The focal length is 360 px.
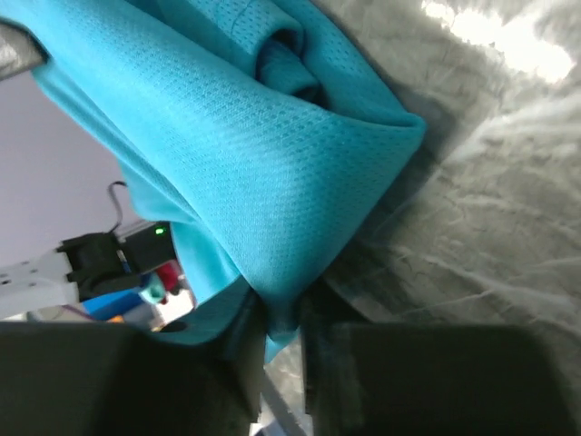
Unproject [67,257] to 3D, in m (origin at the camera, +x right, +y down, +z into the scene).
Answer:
(-0.302, 0.054, 0.466)

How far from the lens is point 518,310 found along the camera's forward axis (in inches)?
2.80

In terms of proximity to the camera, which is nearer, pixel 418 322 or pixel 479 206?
pixel 479 206

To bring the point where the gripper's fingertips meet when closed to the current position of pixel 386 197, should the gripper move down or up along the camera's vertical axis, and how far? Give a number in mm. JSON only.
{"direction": "up", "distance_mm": 23}

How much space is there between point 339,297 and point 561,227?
0.178 feet

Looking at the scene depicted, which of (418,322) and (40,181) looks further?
(40,181)

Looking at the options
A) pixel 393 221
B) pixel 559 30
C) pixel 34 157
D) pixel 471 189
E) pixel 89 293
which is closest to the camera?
pixel 559 30

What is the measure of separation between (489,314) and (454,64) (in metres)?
0.053

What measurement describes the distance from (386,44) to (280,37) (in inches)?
1.09

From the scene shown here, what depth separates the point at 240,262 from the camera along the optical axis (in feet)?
0.359

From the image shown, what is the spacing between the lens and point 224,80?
0.084 metres

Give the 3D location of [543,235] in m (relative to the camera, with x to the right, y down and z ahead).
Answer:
(0.042, 0.003, 0.060)

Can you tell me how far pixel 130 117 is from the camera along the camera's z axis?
11.2 cm

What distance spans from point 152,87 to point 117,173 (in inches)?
29.59

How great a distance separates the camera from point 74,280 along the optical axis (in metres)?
0.451

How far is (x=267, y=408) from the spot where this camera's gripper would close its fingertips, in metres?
0.409

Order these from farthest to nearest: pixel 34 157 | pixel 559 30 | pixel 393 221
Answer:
pixel 34 157 > pixel 393 221 > pixel 559 30

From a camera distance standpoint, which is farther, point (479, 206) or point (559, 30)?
point (479, 206)

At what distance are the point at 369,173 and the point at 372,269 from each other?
1.71 inches

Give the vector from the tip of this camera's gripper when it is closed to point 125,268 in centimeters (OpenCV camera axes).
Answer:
(-23.9, 5.6, 35.7)

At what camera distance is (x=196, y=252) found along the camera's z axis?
209 millimetres

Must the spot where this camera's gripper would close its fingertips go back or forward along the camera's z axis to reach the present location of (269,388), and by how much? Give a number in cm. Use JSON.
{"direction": "forward", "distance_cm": 26.3}

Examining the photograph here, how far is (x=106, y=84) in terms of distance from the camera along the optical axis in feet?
0.360

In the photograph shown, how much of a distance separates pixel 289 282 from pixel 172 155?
51 mm

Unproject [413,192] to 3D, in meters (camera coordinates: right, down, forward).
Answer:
(0.026, -0.005, 0.081)

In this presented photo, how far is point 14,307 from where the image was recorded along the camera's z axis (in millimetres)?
426

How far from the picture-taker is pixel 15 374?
0.103 feet
